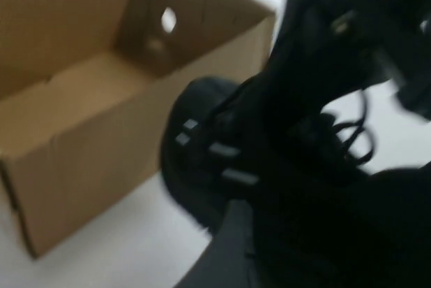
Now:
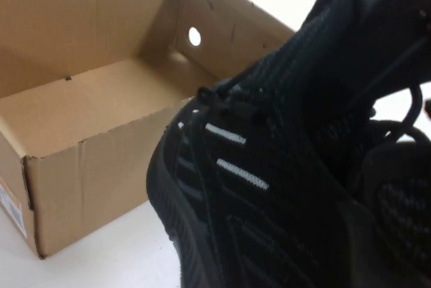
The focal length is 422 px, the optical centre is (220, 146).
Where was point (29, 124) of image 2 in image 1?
[12, 128]
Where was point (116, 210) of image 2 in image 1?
[105, 201]
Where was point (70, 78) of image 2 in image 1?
[48, 80]
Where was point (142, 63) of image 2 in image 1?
[119, 54]
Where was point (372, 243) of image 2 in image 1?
on the gripper
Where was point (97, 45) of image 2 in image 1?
[70, 42]
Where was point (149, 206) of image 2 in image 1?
[139, 194]
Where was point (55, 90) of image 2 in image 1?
[35, 92]
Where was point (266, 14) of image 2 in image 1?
out of view
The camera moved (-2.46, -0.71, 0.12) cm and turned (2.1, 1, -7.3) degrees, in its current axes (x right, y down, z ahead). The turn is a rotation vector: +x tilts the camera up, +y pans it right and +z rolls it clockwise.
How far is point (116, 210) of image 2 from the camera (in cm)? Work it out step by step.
Match in image 1: (105, 201)
Lens distortion: small
With the camera's turn undone = (105, 201) rotated by (-2.1, -1, 7.3) degrees = (89, 201)
Disparity in x = 89 - 116 = -27 px
Pixels from centre = 89 - 220 = -131 px
Depth = (focal length * move right - pixels from centre * move ahead) / disparity = (422 * (-2.46) - (-131) * 0.12) / (-27) = (-1038.12 - (-15.72)) / (-27) = -1022.4 / (-27) = 37.9 cm
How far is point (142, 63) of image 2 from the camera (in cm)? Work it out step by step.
Match in image 1: (119, 54)
Lens distortion: small
With the camera's turn undone = (119, 54) rotated by (-2.1, -1, 7.3) degrees = (124, 57)
Disparity in x = 124 - 142 = -18 px
Pixels from centre = 124 - 220 = -96 px
Depth = (focal length * move right - pixels from centre * move ahead) / disparity = (422 * (-2.46) - (-96) * 0.12) / (-18) = (-1038.12 - (-11.52)) / (-18) = -1026.6 / (-18) = 57.0 cm
